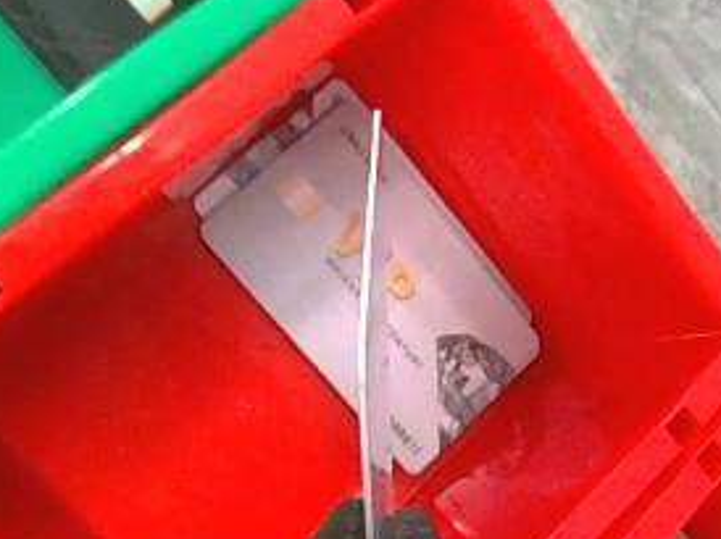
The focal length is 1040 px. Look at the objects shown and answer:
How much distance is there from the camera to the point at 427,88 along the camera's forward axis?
25.6 centimetres

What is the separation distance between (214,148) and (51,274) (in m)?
0.037

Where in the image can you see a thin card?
(372, 301)

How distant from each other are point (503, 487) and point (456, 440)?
0.032 metres

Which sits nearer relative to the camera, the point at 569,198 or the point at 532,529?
the point at 532,529

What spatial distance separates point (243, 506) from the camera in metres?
0.260

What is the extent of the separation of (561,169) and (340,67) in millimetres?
71

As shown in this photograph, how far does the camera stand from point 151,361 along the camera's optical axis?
0.846 ft

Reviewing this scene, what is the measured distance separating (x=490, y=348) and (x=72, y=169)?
13.7 centimetres

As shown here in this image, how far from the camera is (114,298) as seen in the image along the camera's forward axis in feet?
0.841

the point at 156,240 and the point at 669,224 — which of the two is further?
the point at 156,240

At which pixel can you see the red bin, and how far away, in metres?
(90, 485), 0.250 metres

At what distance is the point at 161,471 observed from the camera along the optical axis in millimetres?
255

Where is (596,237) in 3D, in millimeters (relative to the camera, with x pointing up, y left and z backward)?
(7, -56, -245)

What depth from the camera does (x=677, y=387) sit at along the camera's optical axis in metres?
0.225

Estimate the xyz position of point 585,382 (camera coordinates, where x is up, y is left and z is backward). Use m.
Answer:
(-0.029, -0.059, -0.265)

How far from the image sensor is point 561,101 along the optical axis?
0.725 ft

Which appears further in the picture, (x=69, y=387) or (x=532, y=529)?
(x=69, y=387)

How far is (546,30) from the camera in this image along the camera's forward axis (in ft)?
0.704
